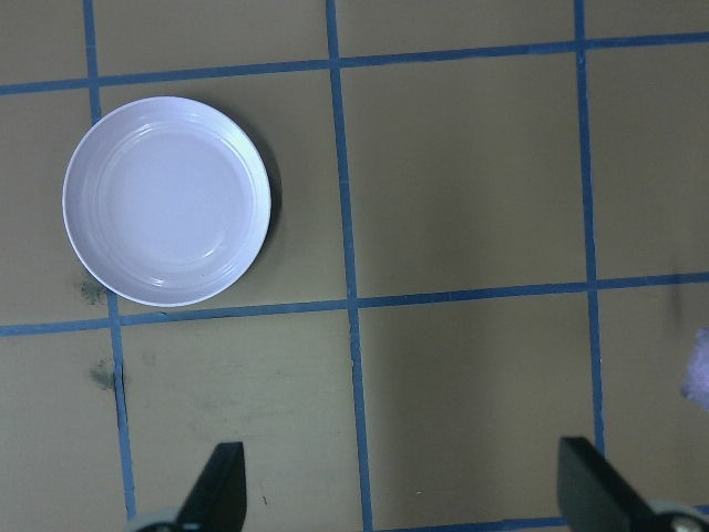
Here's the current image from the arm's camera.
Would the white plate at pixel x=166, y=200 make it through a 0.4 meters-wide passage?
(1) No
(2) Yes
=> (2)
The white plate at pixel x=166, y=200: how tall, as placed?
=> 0.022 meters
